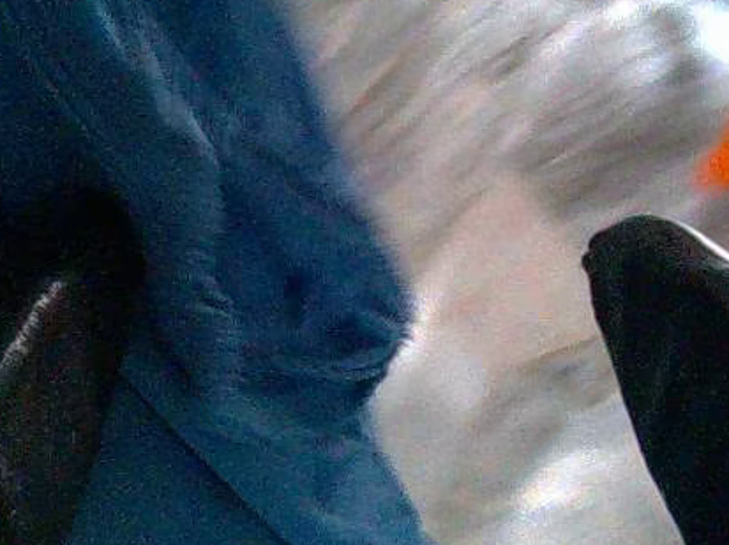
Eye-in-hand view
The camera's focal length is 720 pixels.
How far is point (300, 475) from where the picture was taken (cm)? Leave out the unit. 11.3
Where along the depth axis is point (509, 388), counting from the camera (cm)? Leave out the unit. 88.3
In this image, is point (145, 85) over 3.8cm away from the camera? Yes
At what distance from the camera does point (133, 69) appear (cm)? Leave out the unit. 7.4
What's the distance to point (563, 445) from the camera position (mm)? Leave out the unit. 842
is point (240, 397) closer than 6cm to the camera No
